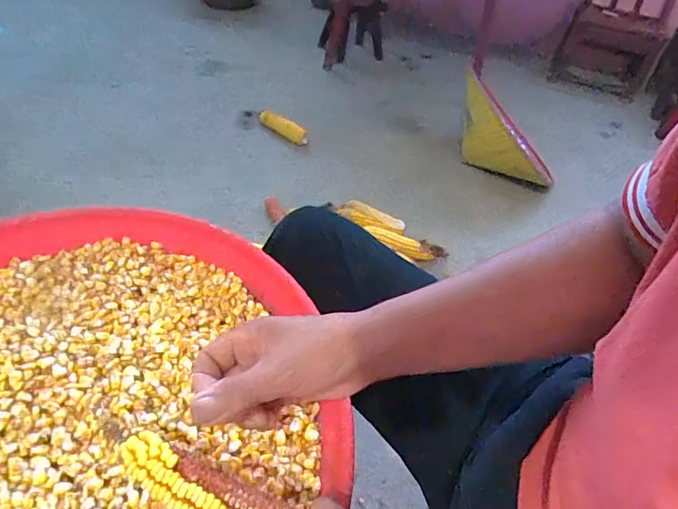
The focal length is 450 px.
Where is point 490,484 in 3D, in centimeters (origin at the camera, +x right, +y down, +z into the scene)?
(12.0, 18.1, 35.8)

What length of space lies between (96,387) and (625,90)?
8.805 ft

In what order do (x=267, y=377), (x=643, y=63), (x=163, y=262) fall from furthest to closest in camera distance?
(x=643, y=63)
(x=163, y=262)
(x=267, y=377)

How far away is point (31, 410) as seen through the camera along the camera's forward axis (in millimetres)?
367

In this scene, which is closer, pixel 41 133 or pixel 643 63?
pixel 41 133

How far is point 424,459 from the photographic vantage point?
1.474 ft

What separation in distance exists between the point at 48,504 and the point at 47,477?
2.0cm

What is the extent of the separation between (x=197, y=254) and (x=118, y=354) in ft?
0.434

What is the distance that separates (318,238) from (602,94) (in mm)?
2371

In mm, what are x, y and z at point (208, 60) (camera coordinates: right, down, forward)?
(-535, -793, 1853)

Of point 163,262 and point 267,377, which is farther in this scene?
point 163,262

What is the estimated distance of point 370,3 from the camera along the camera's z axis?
207.2cm

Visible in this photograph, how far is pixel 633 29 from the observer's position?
216.5cm

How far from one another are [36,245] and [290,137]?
1103mm

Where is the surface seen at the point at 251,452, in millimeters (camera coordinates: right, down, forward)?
(-71, 159, 363)

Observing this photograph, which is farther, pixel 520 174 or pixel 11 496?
pixel 520 174

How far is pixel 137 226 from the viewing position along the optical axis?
489 mm

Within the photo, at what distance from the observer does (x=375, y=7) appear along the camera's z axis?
2.106 meters

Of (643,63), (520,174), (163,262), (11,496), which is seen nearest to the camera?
(11,496)

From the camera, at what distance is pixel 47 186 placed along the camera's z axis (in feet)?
4.296

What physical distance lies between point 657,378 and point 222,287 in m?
0.378

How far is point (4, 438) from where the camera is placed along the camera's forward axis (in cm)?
35.1

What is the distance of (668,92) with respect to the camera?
1.999 metres
